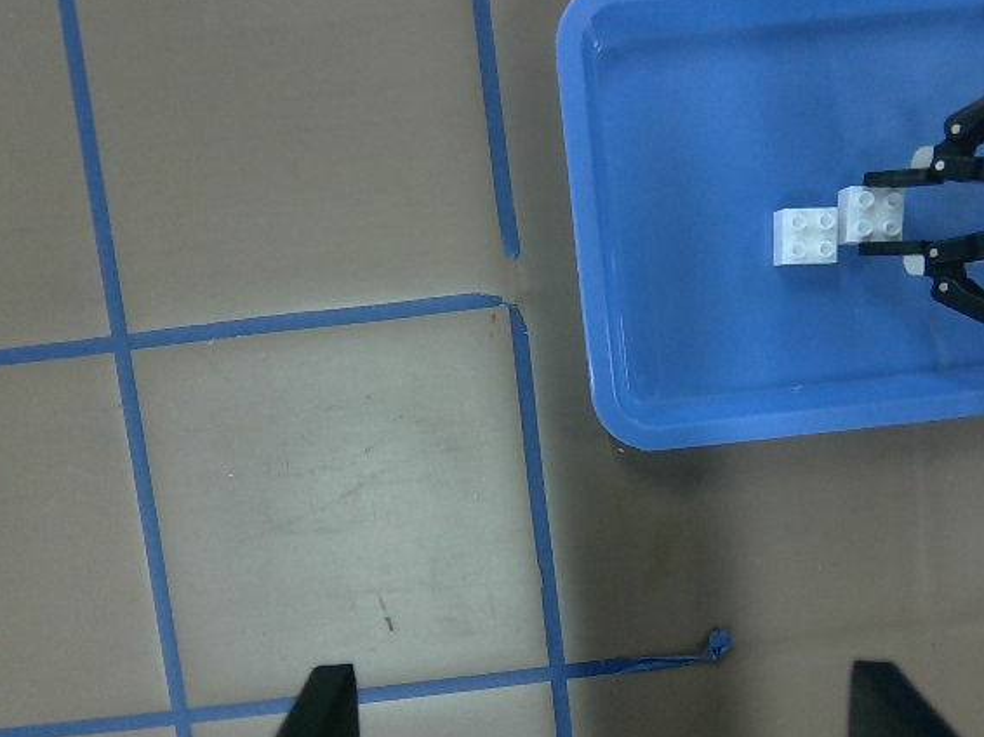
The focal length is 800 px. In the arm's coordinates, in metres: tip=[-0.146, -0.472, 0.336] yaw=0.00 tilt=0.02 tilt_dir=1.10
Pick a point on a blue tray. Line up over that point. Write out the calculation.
Blue tray: at (736, 92)
Spot straight below the gripper: (560, 428)
Offset right in the image ~ 0.107 m
Offset up in the image ~ 0.202 m
Image right, in the arm's axes = (cos(yaw), sin(yaw)) = (cos(0.00), sin(0.00)) = (1.000, 0.000)
Image up, in the arm's axes = (-sin(yaw), cos(yaw)) = (0.000, 1.000)
Move = offset right * image right + offset up * image up = 0.107 * (1.000, 0.000) + 0.202 * (0.000, 1.000) = (0.107, 0.202) m
Target = tip + move = (-0.146, -0.472) + (0.107, 0.202) = (-0.039, -0.270) m
Distance to move = sqrt(0.107**2 + 0.202**2) = 0.229 m
Lined up before the move (within 0.02 m)? 0.229 >= 0.02, so no
